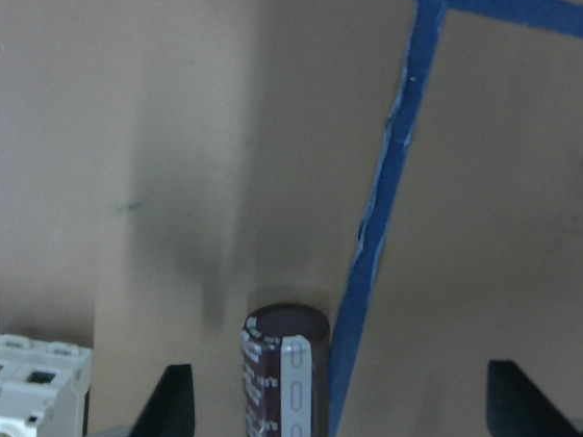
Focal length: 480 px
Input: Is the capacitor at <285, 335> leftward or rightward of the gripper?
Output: left
